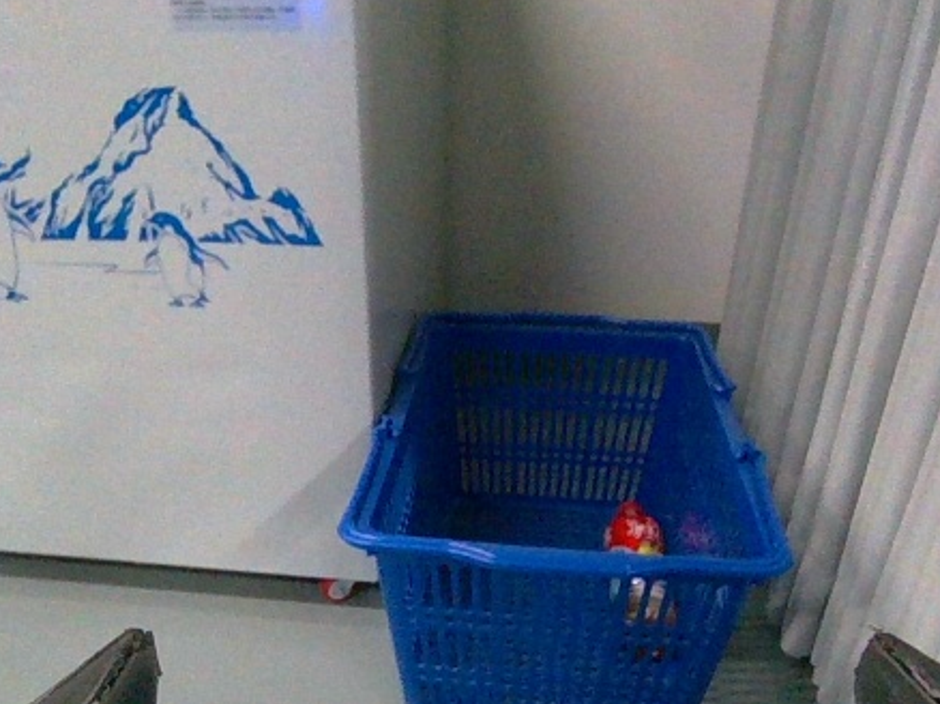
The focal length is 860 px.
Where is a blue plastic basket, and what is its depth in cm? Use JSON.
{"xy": [526, 423], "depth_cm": 104.1}
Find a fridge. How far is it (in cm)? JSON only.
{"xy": [116, 192], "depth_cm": 69.8}
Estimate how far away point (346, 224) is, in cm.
69.1
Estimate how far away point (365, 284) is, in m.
0.718
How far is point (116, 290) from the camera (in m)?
0.746
